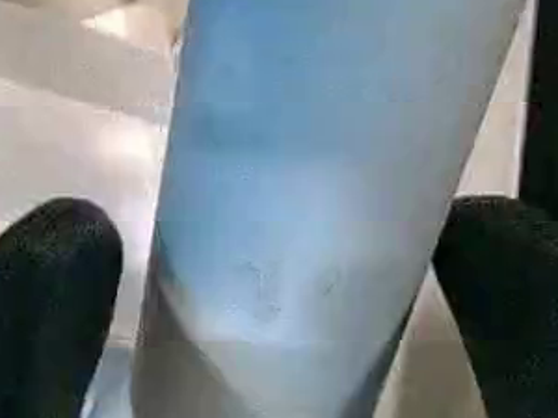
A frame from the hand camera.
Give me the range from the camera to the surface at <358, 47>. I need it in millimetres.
71 mm
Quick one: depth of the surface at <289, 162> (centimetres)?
7.7 cm
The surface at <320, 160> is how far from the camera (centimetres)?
7.7 cm
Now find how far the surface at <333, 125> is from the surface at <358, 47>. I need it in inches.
0.3 in
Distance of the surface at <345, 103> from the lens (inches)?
2.9 in
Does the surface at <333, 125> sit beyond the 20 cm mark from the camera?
no
